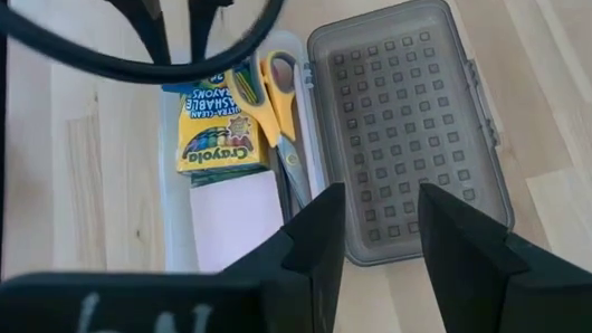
Is the grey perforated lid's center x pixel coordinate less than the yellow-handled scissors's?
=> no
Starting at the yellow-handled scissors and applying the offset to the grey perforated lid twice, on which side of the grey perforated lid do you land, left or right?
=> right
